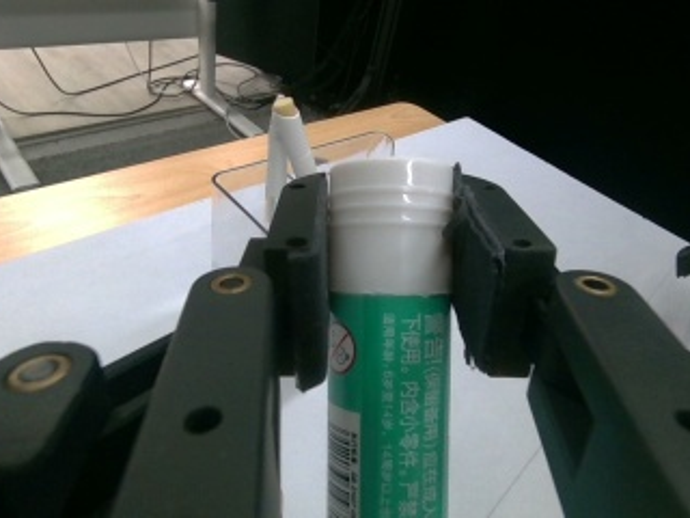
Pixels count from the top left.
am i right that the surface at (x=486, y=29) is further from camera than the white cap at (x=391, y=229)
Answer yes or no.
yes
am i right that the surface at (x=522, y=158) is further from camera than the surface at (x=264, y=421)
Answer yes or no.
yes
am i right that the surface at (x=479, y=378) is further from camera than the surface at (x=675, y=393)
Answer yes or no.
yes
